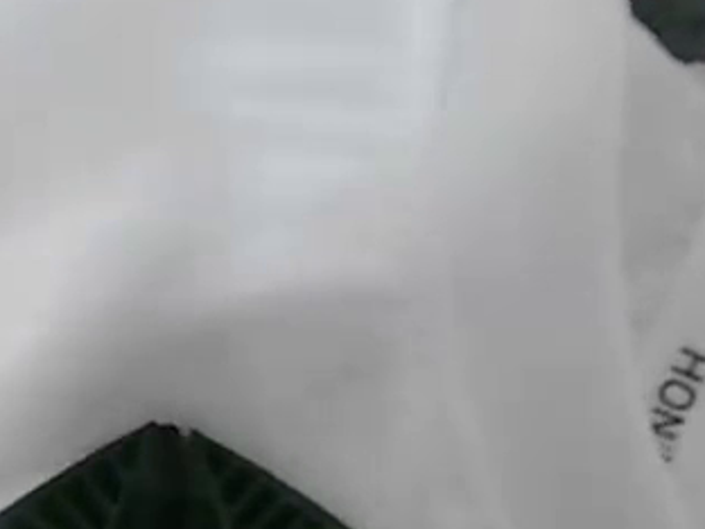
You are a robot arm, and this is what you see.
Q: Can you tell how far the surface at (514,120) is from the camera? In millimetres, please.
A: 131 millimetres.
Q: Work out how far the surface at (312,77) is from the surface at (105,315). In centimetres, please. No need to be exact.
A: 4 centimetres.
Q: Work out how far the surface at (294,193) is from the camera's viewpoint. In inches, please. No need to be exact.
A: 5 inches.
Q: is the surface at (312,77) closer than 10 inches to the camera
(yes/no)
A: Yes.
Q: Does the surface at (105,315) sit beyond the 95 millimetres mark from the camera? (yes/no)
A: Yes.
